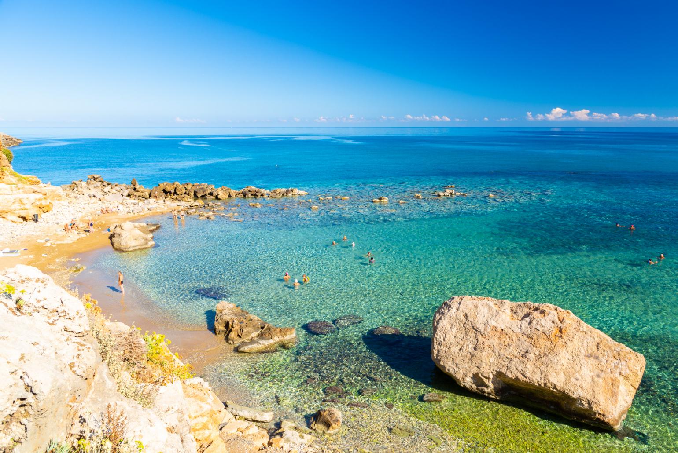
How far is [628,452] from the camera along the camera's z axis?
13.0 meters

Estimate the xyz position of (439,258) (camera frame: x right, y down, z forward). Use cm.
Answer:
(881, 280, 3241)

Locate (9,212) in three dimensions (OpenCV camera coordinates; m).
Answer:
(-32.97, -1.39, 37.06)

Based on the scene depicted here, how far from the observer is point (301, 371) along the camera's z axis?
17641mm

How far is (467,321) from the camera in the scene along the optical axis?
15805 mm

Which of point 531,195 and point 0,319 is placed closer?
point 0,319

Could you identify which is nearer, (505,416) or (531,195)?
(505,416)

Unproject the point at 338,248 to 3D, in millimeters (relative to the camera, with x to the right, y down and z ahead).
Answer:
(-21, 2095, 35562)

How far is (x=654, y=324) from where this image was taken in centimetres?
2155

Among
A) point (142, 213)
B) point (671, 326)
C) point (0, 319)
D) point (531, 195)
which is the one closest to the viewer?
point (0, 319)

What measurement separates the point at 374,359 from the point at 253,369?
235 inches

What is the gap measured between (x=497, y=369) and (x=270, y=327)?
11.7m

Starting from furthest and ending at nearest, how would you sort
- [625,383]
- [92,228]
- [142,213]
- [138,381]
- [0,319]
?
[142,213]
[92,228]
[625,383]
[138,381]
[0,319]

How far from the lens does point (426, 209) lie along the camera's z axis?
167 feet

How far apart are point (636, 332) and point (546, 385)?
36.5ft

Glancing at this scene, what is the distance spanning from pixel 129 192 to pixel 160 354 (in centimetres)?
5476

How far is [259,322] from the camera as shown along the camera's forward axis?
21156 millimetres

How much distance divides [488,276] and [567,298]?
17.4 ft

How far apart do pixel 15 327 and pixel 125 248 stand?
30.5 metres

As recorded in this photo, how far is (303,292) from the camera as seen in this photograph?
26406 mm

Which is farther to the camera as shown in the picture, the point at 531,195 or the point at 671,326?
the point at 531,195

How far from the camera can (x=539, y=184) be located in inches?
2753

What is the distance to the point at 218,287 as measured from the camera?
2683 cm
